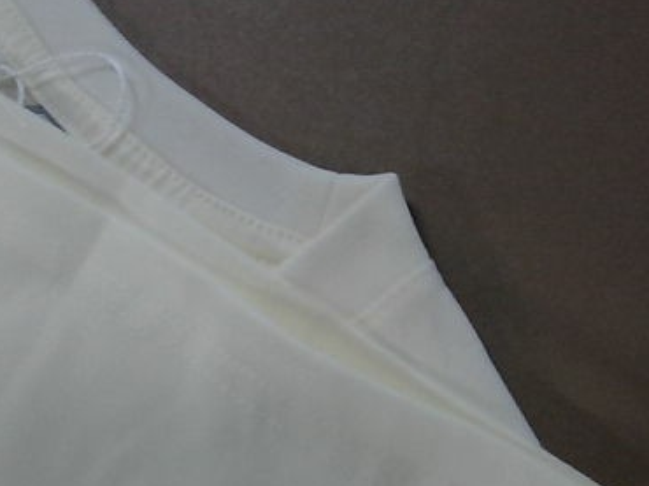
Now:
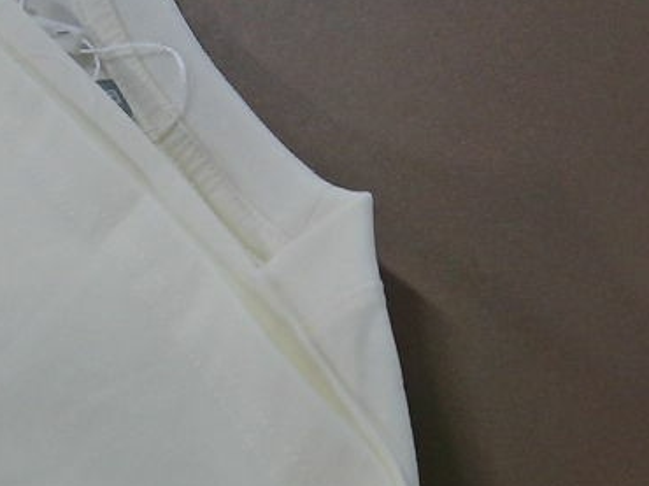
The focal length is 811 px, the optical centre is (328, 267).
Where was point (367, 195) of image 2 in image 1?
moved
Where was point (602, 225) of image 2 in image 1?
out of view
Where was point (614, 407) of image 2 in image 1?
out of view
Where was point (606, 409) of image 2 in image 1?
out of view
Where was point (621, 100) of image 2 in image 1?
out of view
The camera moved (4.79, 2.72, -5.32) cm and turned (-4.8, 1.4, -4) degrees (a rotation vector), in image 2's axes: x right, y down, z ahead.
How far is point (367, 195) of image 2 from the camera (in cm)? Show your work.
Same point in image 1: it moved, so can't triangulate
Depth ≈ 22.0 cm
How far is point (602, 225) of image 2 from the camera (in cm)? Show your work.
Same point in image 1: out of view, so can't triangulate
Depth ≈ 21.4 cm
